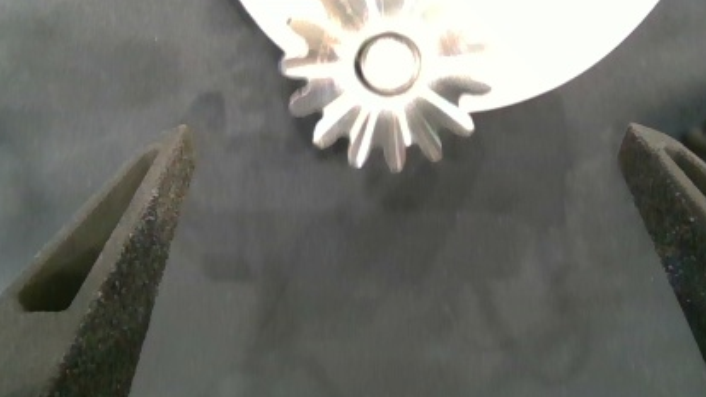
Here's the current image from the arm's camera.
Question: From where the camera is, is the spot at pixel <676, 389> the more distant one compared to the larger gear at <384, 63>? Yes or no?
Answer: yes

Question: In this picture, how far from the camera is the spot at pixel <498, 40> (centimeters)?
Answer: 16 centimeters

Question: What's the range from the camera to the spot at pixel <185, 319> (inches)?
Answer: 8 inches

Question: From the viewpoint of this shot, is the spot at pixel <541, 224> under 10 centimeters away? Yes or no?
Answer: no

